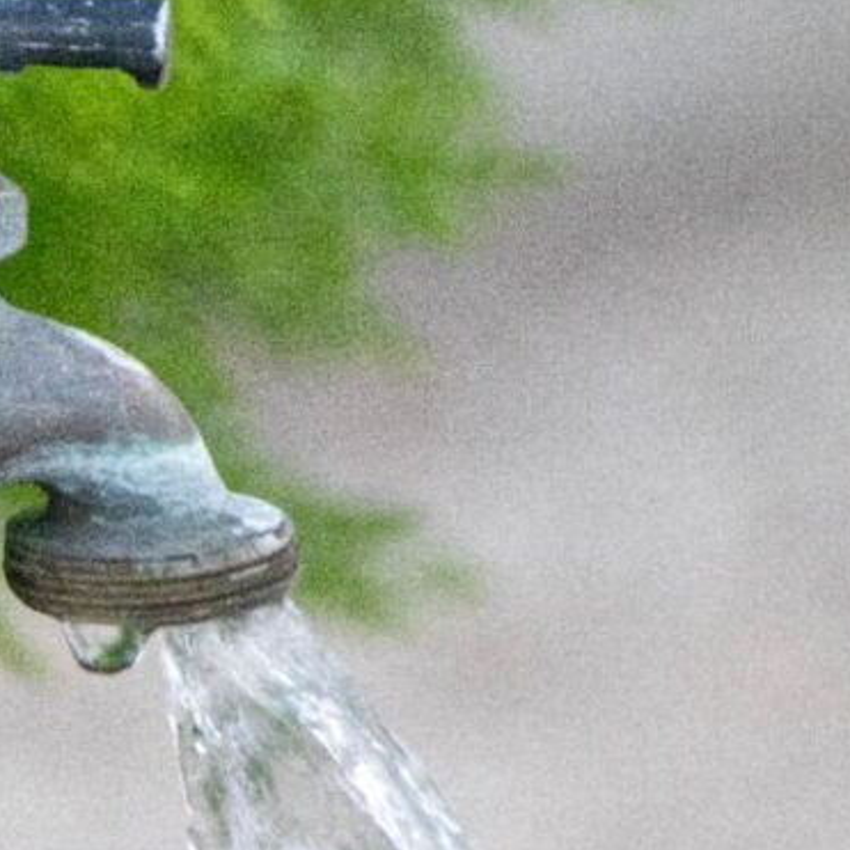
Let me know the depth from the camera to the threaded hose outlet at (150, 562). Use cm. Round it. 45 cm
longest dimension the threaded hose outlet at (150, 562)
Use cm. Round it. 3 cm
